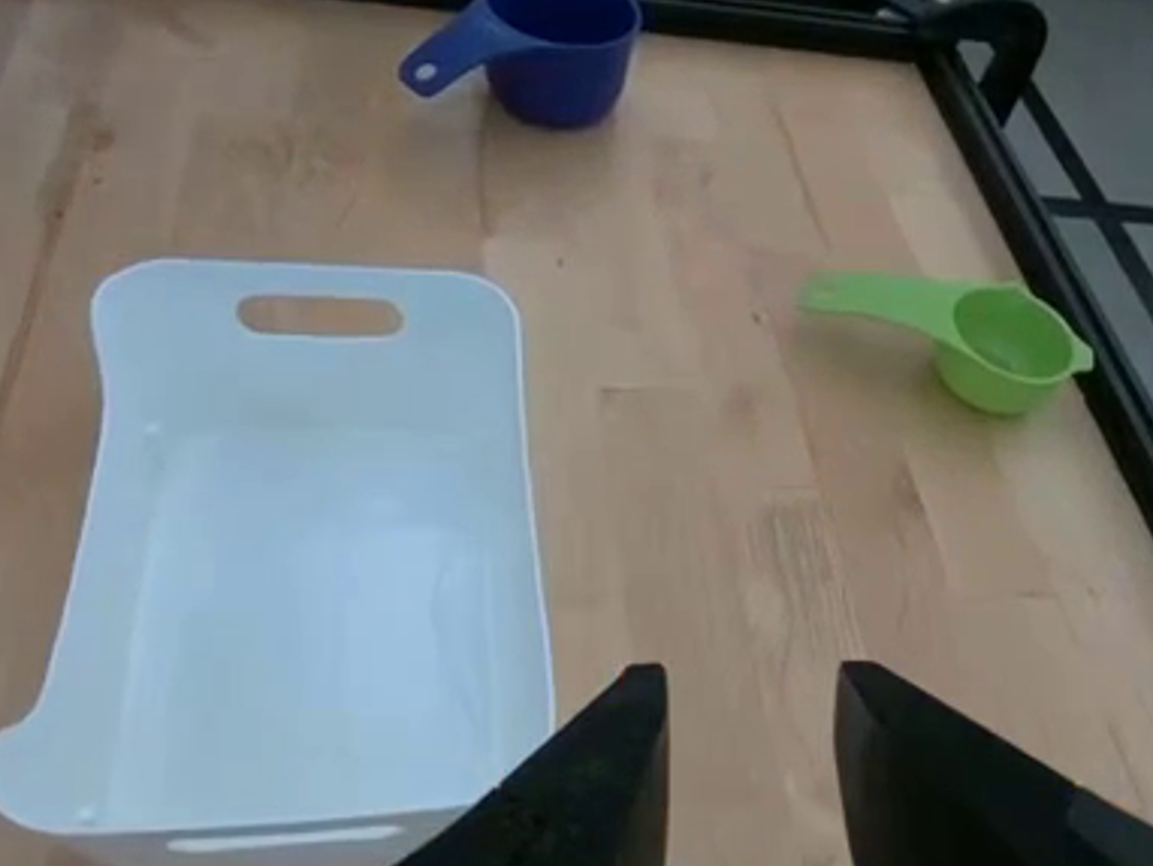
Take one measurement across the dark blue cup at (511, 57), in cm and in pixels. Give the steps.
Actual size ~ 11.7 cm
Endpoints: (405, 57), (629, 57)
Apparent size = 629 - 405 = 224 px
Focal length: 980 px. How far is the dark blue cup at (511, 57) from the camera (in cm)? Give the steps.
Distance = focal length * actual size / apparent size = 980 * 11.7 / 224 = 51.2 cm
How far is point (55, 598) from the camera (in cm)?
33.4
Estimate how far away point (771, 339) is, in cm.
48.1
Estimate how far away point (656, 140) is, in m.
0.557
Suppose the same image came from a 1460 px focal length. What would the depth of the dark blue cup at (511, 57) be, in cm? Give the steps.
Distance = focal length * actual size / apparent size = 1460 * 11.7 / 224 = 76.3 cm
